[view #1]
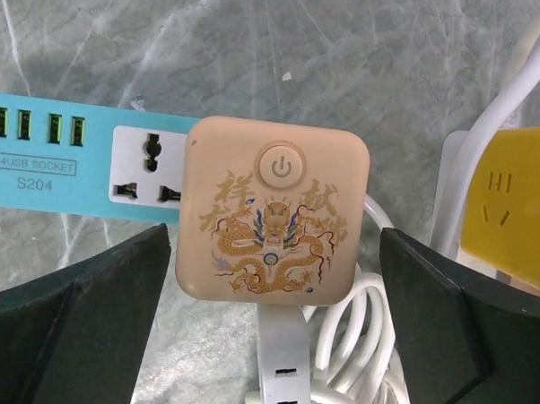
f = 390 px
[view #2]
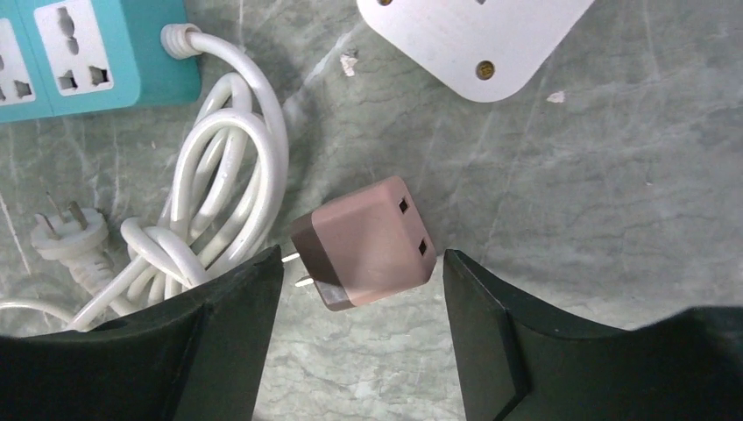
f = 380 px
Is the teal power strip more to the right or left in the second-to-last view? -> left
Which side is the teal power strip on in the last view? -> left
